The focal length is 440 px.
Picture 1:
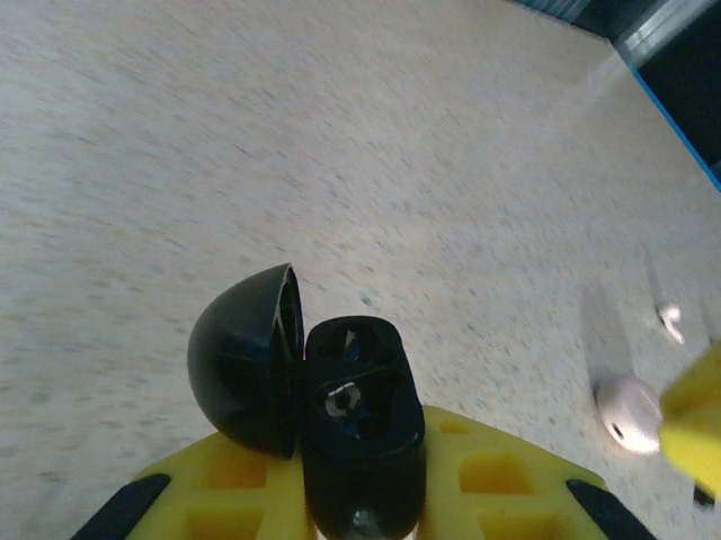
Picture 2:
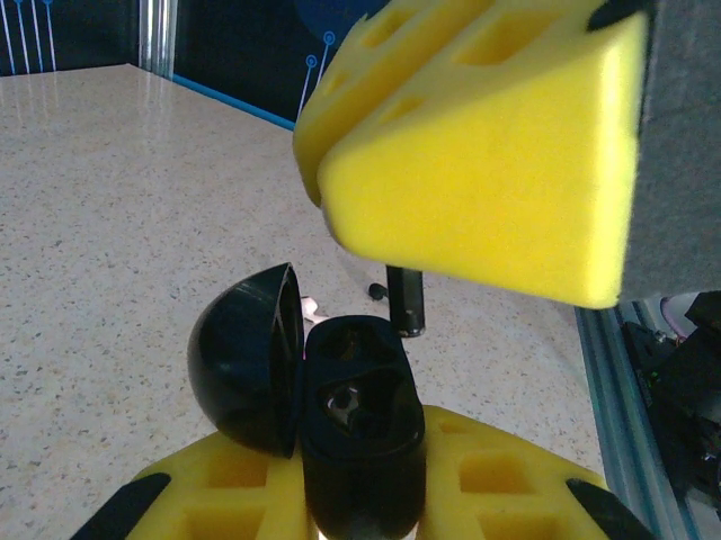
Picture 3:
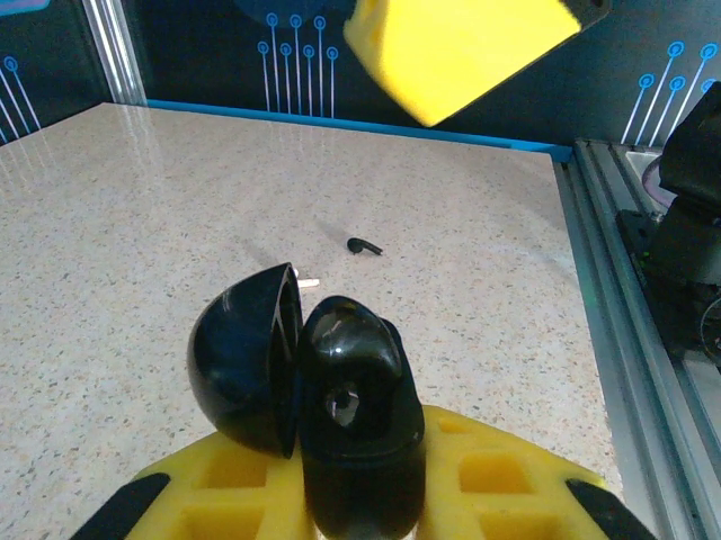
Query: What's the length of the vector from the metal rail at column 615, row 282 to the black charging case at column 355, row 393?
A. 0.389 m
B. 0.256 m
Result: A. 0.389 m
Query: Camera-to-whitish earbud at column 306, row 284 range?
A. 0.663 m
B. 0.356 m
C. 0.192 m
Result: B. 0.356 m
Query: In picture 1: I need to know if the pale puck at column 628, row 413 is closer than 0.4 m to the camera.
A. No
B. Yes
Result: B. Yes
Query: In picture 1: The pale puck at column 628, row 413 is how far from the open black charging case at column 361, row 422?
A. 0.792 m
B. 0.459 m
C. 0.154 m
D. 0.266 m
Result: D. 0.266 m
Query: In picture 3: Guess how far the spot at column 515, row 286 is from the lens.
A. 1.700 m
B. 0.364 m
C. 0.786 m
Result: B. 0.364 m
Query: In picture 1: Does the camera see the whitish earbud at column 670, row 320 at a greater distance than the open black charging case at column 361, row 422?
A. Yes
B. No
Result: A. Yes
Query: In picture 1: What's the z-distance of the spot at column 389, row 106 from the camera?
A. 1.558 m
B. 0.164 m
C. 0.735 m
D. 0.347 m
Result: D. 0.347 m
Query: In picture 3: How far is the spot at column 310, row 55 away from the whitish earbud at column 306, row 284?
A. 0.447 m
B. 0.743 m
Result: A. 0.447 m
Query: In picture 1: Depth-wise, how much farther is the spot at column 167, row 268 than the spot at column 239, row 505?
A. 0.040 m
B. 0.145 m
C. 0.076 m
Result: B. 0.145 m
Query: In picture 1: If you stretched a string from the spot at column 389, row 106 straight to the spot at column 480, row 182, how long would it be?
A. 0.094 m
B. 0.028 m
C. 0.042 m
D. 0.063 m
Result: A. 0.094 m
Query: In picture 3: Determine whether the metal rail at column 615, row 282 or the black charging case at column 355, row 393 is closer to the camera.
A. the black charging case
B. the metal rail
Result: A. the black charging case
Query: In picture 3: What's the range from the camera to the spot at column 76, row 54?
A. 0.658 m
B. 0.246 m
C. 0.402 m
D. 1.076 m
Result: A. 0.658 m
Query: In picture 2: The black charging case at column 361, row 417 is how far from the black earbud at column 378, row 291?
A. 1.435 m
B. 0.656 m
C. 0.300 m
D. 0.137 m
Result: C. 0.300 m
